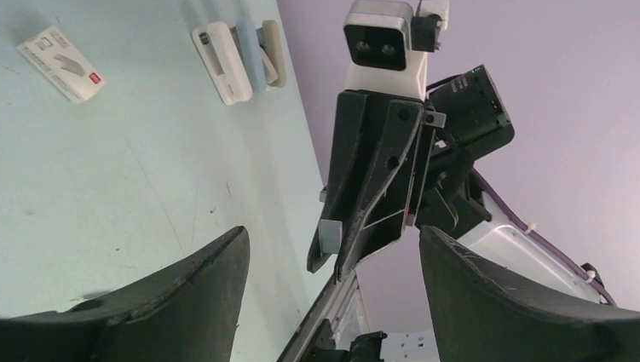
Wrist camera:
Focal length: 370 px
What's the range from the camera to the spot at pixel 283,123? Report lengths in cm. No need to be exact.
68 cm
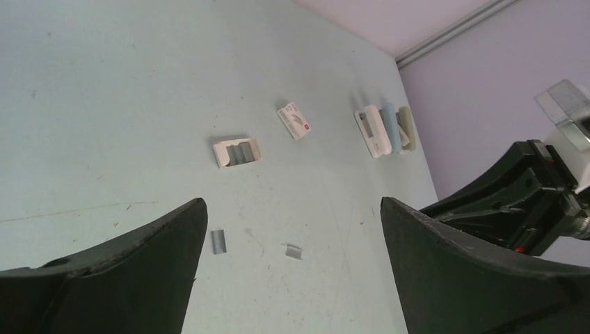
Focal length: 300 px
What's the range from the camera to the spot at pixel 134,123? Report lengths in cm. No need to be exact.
31 cm
